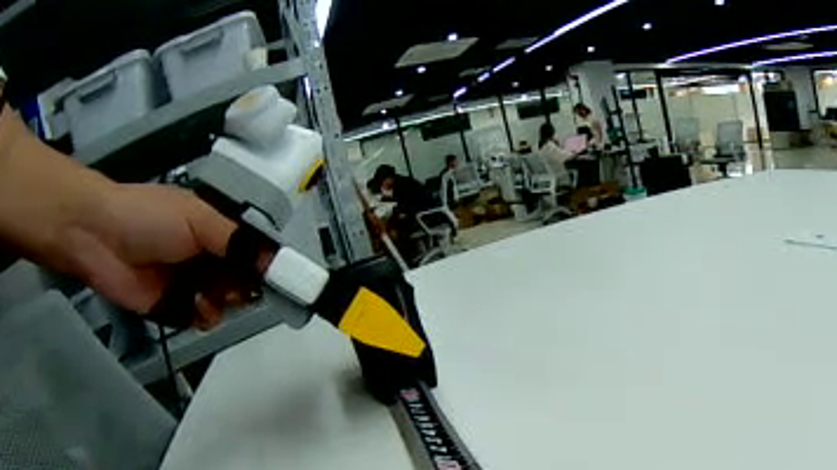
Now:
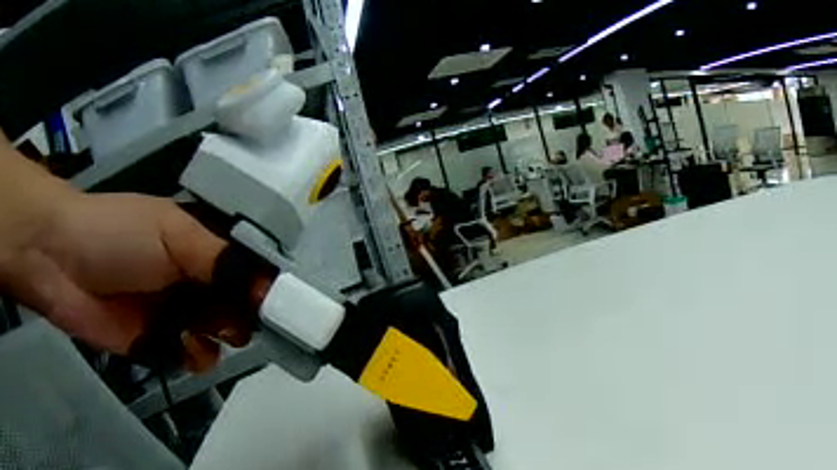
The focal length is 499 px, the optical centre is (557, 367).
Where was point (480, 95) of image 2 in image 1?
[446, 83]
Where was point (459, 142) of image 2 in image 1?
[423, 130]
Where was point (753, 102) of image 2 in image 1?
[719, 95]
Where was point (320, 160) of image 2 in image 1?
[309, 160]
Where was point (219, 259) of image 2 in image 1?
[232, 238]
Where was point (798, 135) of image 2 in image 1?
[762, 129]
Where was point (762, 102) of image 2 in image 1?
[728, 95]
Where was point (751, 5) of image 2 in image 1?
[719, 1]
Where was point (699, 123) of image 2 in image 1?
[663, 115]
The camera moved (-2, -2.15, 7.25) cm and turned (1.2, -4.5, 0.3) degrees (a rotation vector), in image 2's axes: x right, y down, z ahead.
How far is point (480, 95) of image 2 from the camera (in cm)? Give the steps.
In image 1: (446, 83)
Lens distortion: too large to triangulate
Estimated depth ≈ 534.2 cm
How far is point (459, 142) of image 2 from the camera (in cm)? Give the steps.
In image 1: (423, 130)
Lens distortion: too large to triangulate
Estimated depth ≈ 541.2 cm
